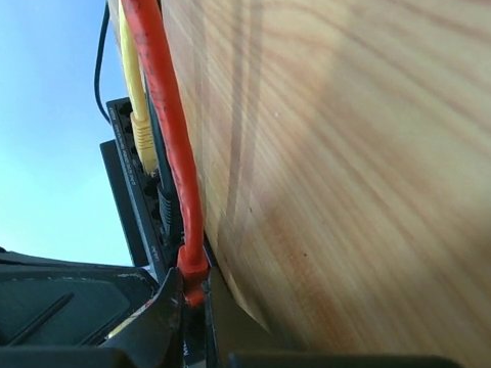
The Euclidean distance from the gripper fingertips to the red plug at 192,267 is 15 millimetres.
